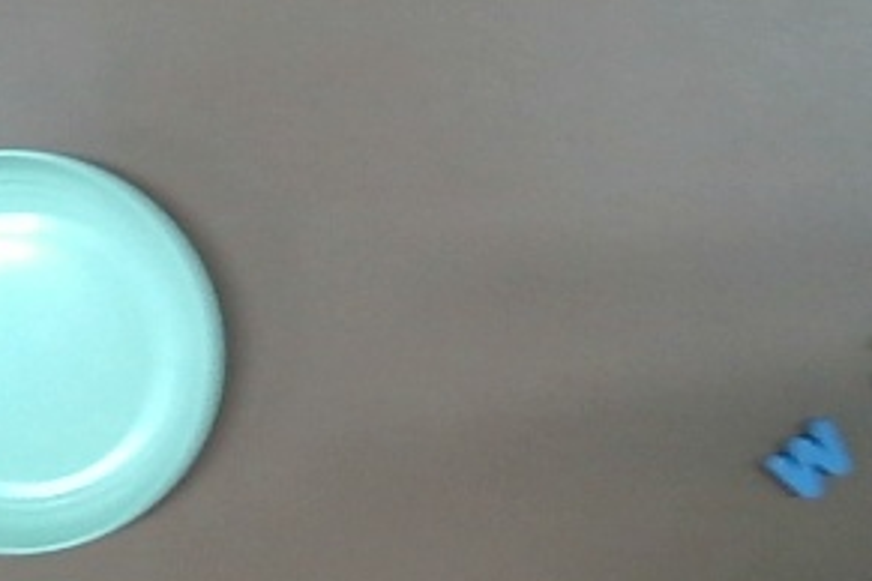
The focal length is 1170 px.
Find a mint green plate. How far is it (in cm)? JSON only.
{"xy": [7, 324], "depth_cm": 58.6}
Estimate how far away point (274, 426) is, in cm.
60.3
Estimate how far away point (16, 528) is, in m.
0.585
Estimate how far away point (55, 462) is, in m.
0.593
